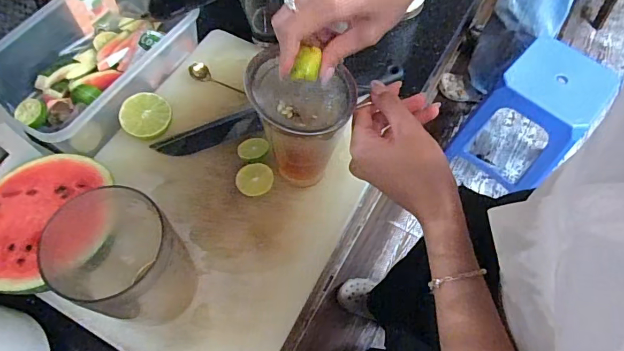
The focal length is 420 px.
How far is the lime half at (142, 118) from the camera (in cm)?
50.0
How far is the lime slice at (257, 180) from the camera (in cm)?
48.1
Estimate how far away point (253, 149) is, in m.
0.481
